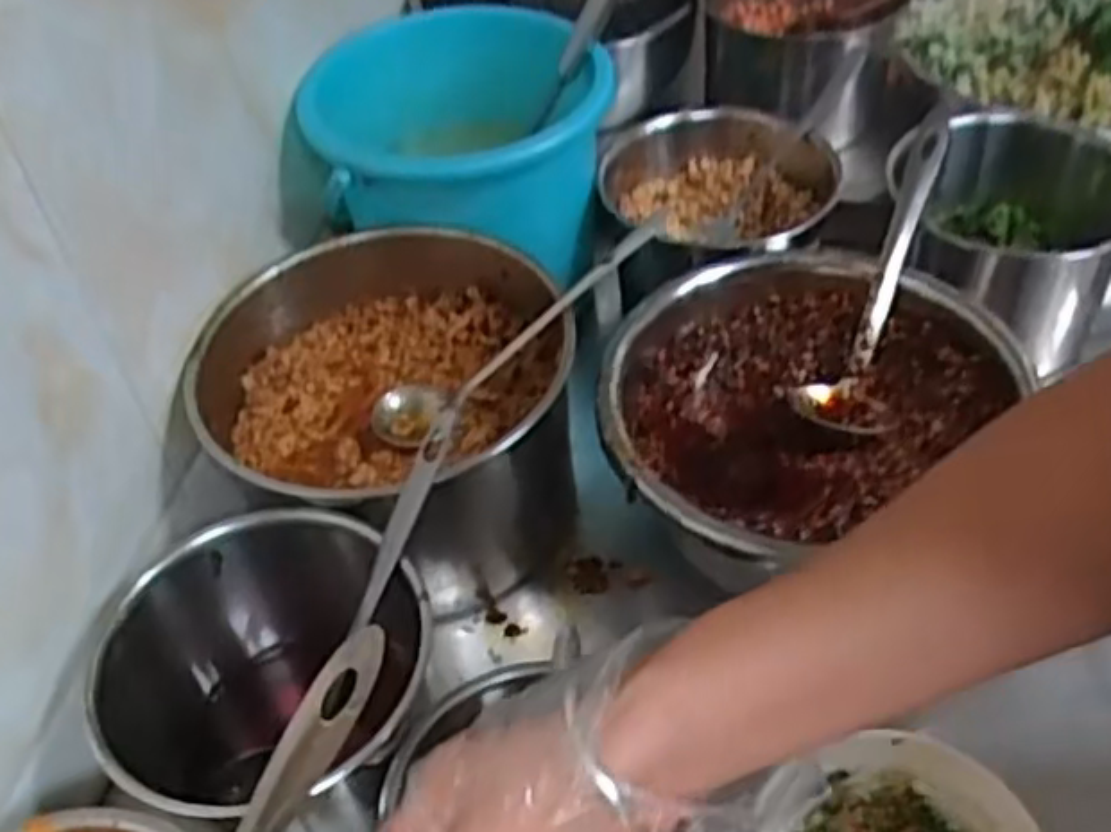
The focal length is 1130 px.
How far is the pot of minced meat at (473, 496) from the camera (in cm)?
66.6
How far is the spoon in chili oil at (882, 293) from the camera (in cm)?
67.6
